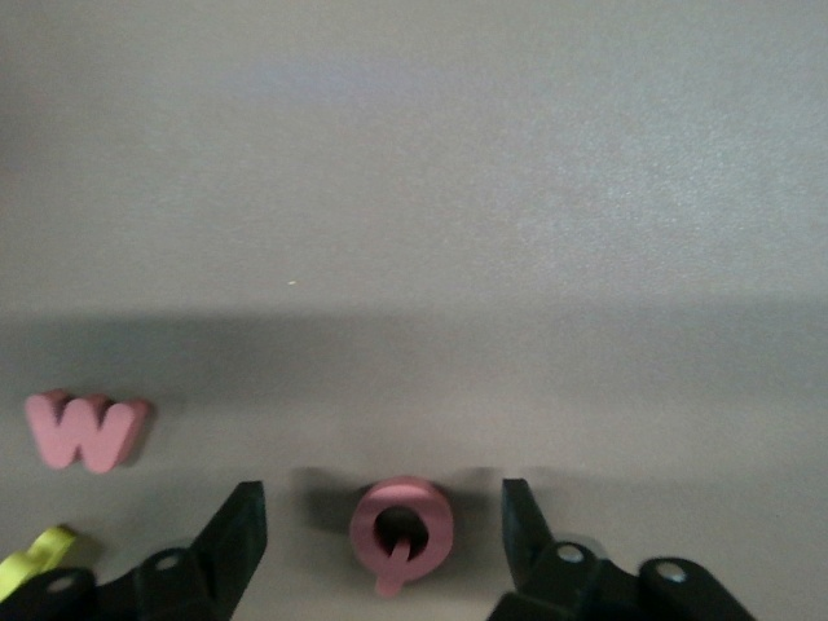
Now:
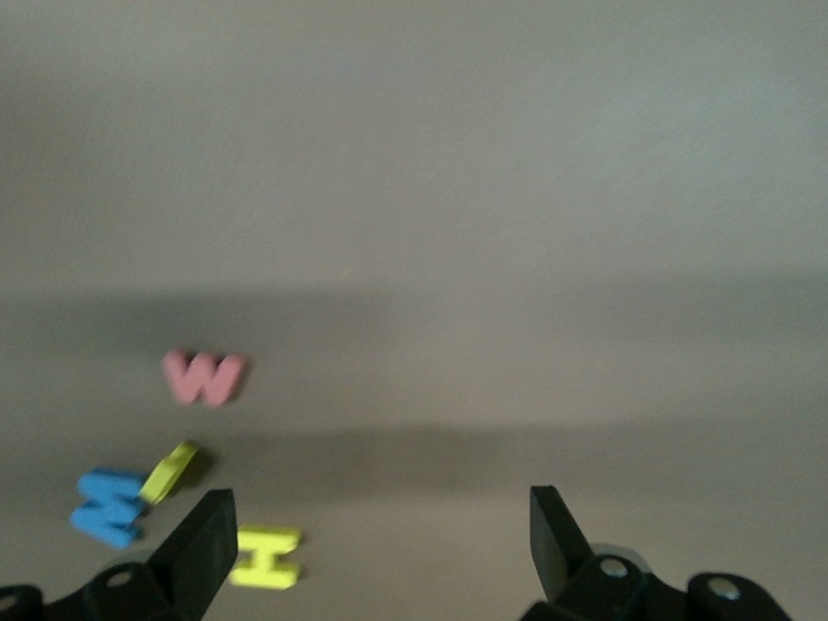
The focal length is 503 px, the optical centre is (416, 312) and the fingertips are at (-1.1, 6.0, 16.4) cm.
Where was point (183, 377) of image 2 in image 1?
[54, 430]
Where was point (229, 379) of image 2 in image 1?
[120, 434]
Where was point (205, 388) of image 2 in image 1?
[85, 447]
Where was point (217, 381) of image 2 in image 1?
[104, 436]
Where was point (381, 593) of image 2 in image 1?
out of view
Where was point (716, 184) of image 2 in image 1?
out of view
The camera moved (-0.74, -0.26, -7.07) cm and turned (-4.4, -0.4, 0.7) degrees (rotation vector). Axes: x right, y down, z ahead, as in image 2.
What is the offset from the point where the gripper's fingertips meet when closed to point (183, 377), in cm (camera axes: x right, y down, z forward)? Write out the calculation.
In image 1: (54, 430)
Lens distortion: small
Without the rotation = (54, 430) rotated by (4.4, 0.4, -0.7) degrees = (66, 394)
Shift in x = 66 - 183 = -117 px
Pixels from centre = 66 - 416 = -350 px
Depth = (focal length * move right - pixels from centre * move ahead) / shift = (503 * (-0.74) - (-350) * (-7.07)) / (-117) = (-372.22 - 2474.5) / (-117) = -2846.72 / (-117) = 24.3 cm
Right of the camera = (x - centre x) * depth / focal length = (183 - 416) * 24.3 / 503 = -11.3 cm
Down from the camera = (y - centre y) * depth / focal length = (377 - 312) * 24.3 / 503 = 3.1 cm
Offset = (right, down, depth) - fingertips = (-11.3, 3.1, 24.3) - (-1.1, 6.0, 16.4) = (-10.2, -2.9, 7.9) cm
Between the fingers? no
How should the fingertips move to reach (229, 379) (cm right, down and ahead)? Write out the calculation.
In image 1: (120, 434)
Lens distortion: small
Without the rotation = (120, 434) rotated by (4.4, 0.4, -0.7) degrees = (131, 397)
Shift in x = 131 - 229 = -98 px
Pixels from centre = 131 - 416 = -285 px
Depth = (focal length * move right - pixels from centre * move ahead) / shift = (503 * (-0.74) - (-285) * (-7.07)) / (-98) = (-372.22 - 2014.95) / (-98) = -2387.17 / (-98) = 24.4 cm
Right of the camera = (x - centre x) * depth / focal length = (229 - 416) * 24.4 / 503 = -9.1 cm
Down from the camera = (y - centre y) * depth / focal length = (379 - 312) * 24.4 / 503 = 3.3 cm
Offset = (right, down, depth) - fingertips = (-9.1, 3.3, 24.4) - (-1.1, 6.0, 16.4) = (-8.0, -2.7, 8.0) cm
Between the fingers? no
